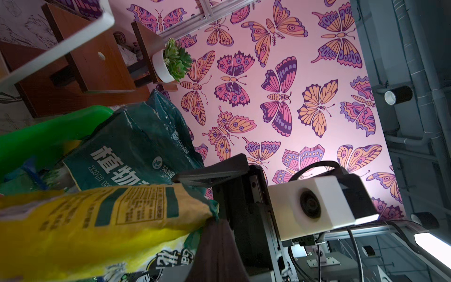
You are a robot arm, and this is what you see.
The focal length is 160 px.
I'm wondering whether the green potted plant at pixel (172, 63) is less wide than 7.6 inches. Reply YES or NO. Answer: YES
